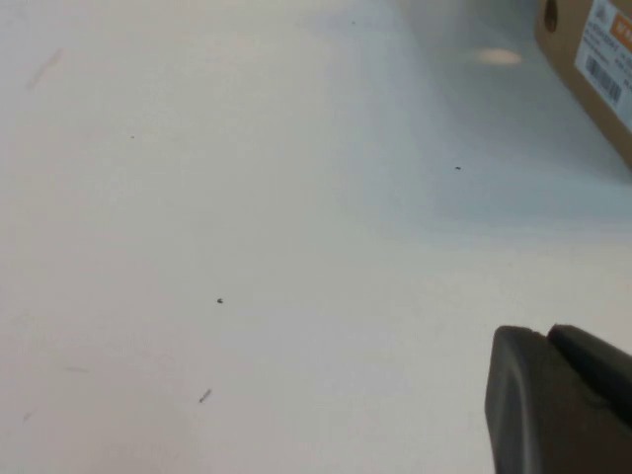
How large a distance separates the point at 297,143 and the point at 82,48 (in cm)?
21.5

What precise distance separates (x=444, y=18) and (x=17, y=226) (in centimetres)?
39.1

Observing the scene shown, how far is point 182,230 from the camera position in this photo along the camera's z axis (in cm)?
31.6

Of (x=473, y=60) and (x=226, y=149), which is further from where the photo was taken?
(x=473, y=60)

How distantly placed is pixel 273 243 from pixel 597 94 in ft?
0.80

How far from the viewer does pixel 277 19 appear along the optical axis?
521mm

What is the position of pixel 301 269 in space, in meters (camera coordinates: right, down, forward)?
(-0.005, 0.009, 0.296)

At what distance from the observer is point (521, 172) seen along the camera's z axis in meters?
0.36

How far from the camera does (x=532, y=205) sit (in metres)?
0.34

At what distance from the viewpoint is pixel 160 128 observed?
389 millimetres

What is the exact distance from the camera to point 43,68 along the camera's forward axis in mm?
447

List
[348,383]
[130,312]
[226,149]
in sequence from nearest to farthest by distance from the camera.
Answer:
[348,383] → [130,312] → [226,149]

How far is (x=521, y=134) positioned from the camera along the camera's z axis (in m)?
0.39

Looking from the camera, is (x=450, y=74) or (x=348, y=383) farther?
(x=450, y=74)

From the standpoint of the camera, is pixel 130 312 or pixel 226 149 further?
pixel 226 149

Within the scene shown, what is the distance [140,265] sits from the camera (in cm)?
29.7

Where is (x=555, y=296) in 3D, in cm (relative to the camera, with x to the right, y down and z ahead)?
(11.5, 2.2, 28.6)

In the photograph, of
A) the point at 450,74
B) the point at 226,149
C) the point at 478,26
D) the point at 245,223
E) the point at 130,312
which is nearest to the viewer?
the point at 130,312

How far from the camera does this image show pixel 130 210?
328 millimetres

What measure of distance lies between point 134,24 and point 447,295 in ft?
1.24

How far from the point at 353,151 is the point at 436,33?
0.19 meters

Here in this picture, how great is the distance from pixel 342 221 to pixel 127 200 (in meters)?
0.12

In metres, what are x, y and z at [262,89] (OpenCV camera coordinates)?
(-0.036, -0.116, 0.430)
